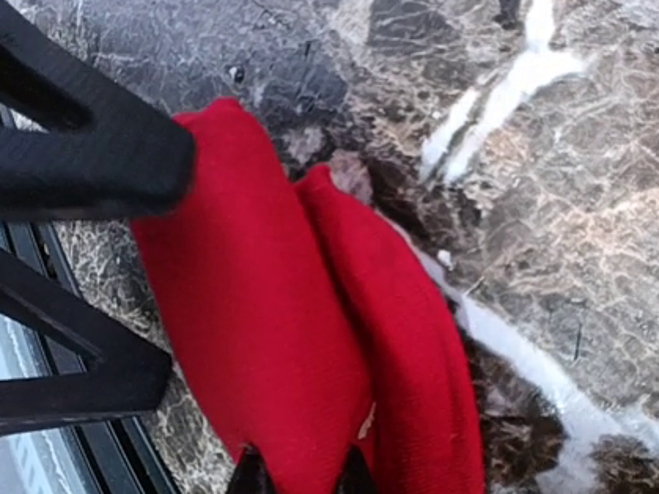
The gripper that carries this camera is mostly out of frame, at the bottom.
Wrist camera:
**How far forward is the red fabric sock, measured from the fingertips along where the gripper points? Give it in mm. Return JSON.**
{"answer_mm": 10}

